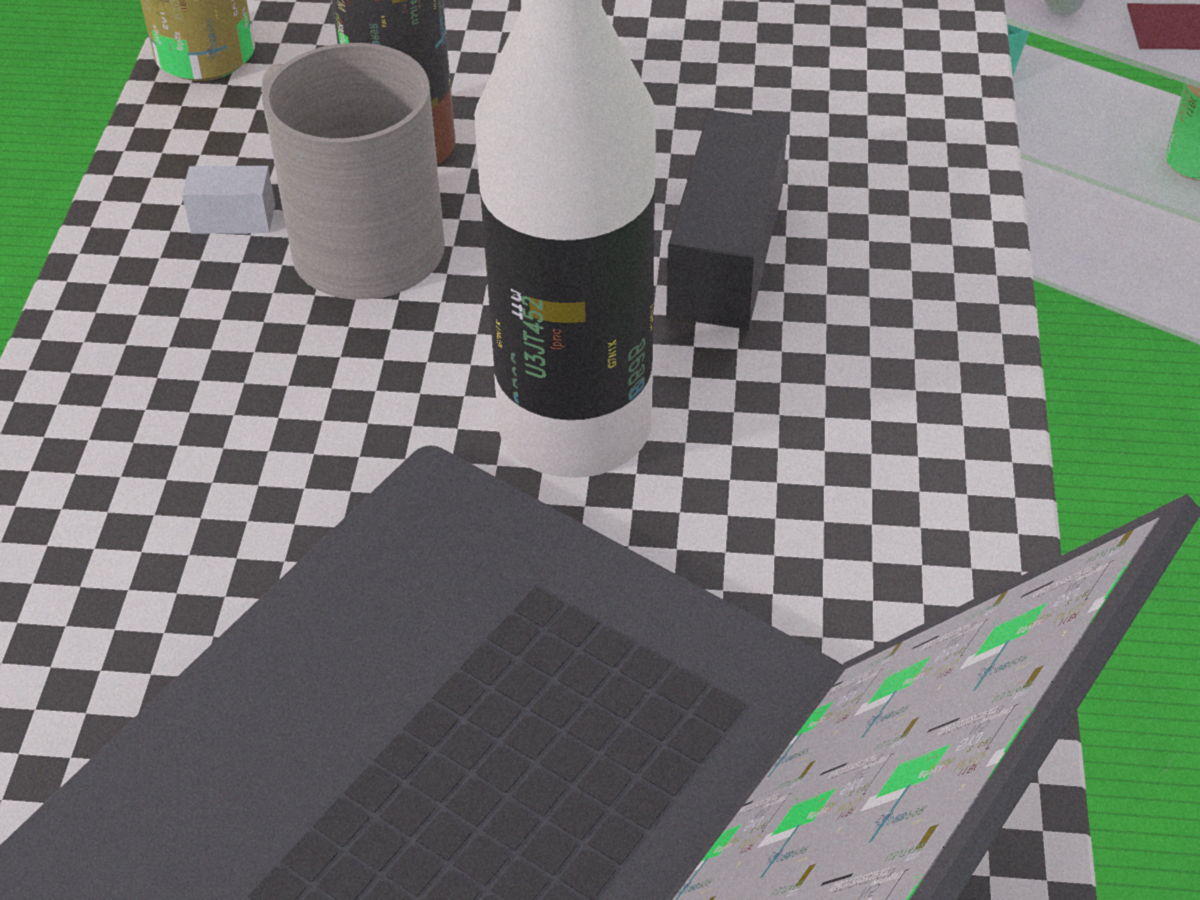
depth of the mug at (361, 184) (cm)	89.3
distance camera to the block at (726, 219) (cm)	91.1
sensor-to-surface at (504, 341) distance (cm)	81.5
the surface at (495, 286) range from camera (cm)	79.6
distance camera to the surface at (599, 150) (cm)	72.4
distance camera to the surface at (82, 804) (cm)	72.8
the surface at (526, 608) depth value (cm)	79.2
